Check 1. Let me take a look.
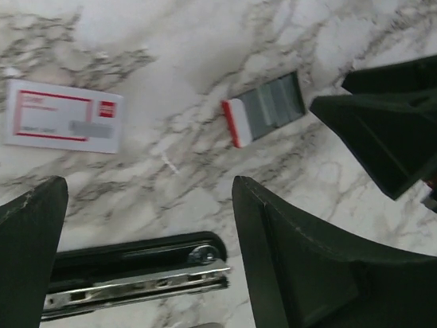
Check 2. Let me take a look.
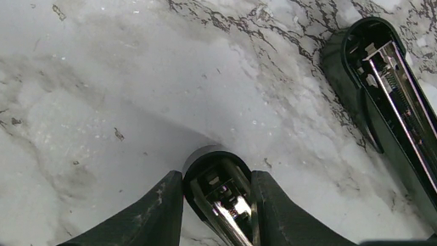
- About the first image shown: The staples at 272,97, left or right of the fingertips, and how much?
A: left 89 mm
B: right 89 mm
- B
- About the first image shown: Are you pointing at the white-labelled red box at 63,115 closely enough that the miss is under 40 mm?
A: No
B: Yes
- A
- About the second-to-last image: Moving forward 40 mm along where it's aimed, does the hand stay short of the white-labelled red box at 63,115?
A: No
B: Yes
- B
